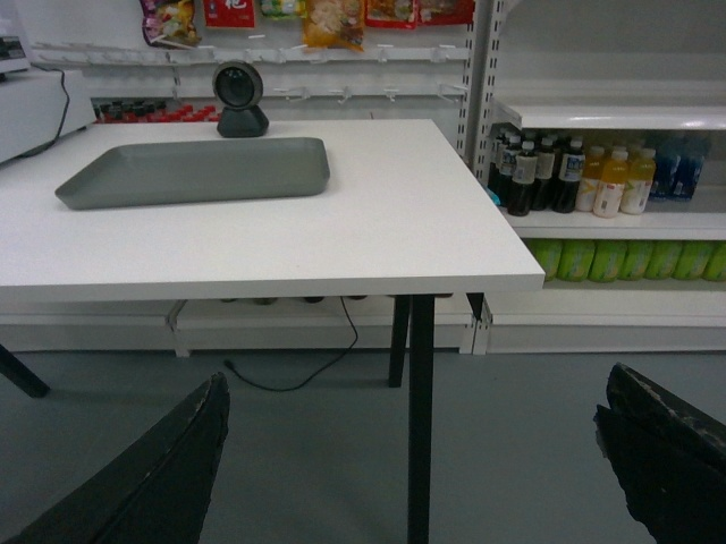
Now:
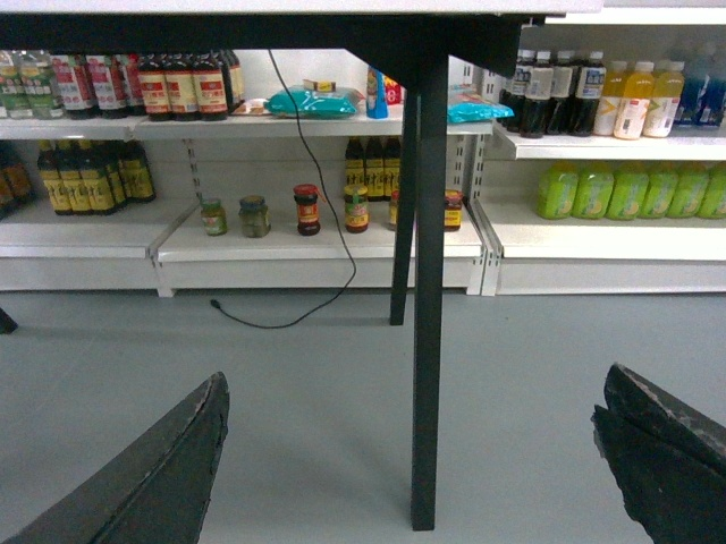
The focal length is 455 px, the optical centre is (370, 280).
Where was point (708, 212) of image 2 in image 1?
[682, 274]
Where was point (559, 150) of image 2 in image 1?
[544, 230]
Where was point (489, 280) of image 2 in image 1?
[480, 341]
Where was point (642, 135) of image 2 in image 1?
[619, 211]
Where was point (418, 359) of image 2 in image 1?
[411, 460]
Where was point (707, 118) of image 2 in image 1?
[680, 191]
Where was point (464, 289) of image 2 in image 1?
[457, 349]
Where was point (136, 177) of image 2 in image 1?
hidden
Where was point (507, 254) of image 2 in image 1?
[496, 321]
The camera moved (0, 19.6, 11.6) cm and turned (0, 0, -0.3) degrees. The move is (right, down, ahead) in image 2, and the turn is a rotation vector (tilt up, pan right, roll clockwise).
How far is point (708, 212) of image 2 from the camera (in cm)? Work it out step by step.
In image 1: (682, 274)
Lens distortion: small
Corrected for the turn = (682, 274) rotated by (0, 0, 0.3) degrees = (682, 276)
Disparity in y = 276 - 212 = 64 px
Pixels from centre = 276 - 280 = -4 px
Depth = (focal length * move down - pixels from centre * move ahead) / disparity = (455 * 19.6 - (-4) * 11.6) / 64 = (8918 - (-46.4)) / 64 = 8964.4 / 64 = 140.1 cm
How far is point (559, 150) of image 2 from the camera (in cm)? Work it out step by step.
In image 1: (544, 230)
Lens distortion: small
Corrected for the turn = (544, 230) rotated by (0, 0, 0.3) degrees = (544, 231)
Disparity in y = 231 - 150 = 81 px
Pixels from centre = 231 - 280 = -49 px
Depth = (focal length * move down - pixels from centre * move ahead) / disparity = (455 * 19.6 - (-49) * 11.6) / 81 = (8918 - (-568.4)) / 81 = 9486.4 / 81 = 117.1 cm
